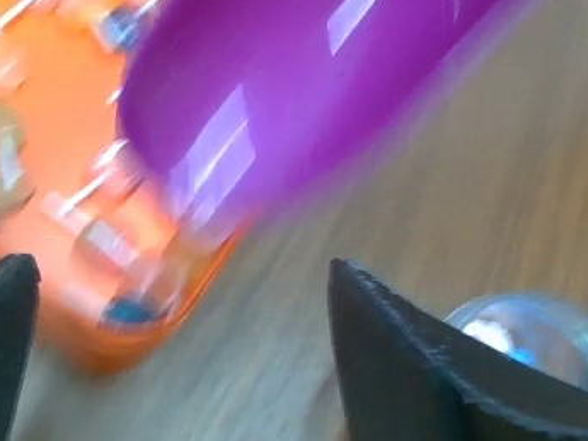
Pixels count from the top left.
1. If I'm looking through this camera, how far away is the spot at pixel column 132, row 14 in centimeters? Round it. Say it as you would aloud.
Thirty centimetres
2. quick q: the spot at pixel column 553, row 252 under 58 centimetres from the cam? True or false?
True
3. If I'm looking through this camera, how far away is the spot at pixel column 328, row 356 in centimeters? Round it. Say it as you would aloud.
Twenty-eight centimetres
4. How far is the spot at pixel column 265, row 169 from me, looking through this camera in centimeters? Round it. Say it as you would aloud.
Sixteen centimetres
